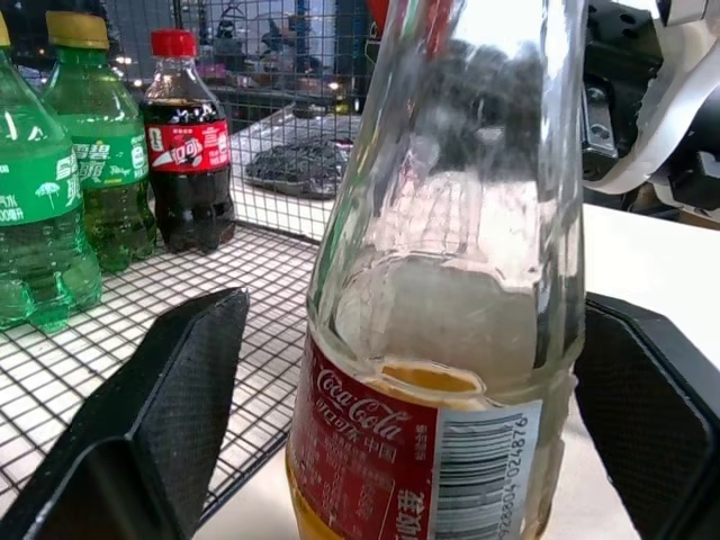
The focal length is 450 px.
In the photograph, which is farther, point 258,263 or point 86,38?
point 258,263

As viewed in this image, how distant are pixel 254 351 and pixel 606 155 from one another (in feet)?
0.630

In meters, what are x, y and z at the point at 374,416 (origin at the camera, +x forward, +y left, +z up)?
(0.071, -0.002, -0.023)

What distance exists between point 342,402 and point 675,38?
0.143 metres

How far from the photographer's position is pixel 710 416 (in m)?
0.057

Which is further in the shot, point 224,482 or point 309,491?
point 224,482

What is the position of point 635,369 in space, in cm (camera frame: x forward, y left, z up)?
(7.0, -4.4, -1.6)

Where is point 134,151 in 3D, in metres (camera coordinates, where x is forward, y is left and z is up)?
(0.290, 0.150, 0.080)

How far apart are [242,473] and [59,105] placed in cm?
24.4

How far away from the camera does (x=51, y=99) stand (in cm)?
26.4

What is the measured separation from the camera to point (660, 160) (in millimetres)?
138

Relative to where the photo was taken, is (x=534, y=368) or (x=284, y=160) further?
(x=284, y=160)

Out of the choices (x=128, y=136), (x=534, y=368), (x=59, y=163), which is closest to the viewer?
(x=534, y=368)

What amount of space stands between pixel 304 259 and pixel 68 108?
0.615 feet

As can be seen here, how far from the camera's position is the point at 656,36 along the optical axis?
0.133 m

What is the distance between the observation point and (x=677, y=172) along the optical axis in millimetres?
154

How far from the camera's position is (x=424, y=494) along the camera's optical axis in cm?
7.0

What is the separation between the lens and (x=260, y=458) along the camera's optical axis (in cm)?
17.9

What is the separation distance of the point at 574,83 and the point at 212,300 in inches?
2.90

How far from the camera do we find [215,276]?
33.3 centimetres

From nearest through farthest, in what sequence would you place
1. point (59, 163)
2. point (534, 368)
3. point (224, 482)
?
point (534, 368)
point (224, 482)
point (59, 163)

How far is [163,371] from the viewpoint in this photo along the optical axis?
63 mm

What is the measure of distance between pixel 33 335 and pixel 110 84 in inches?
6.35
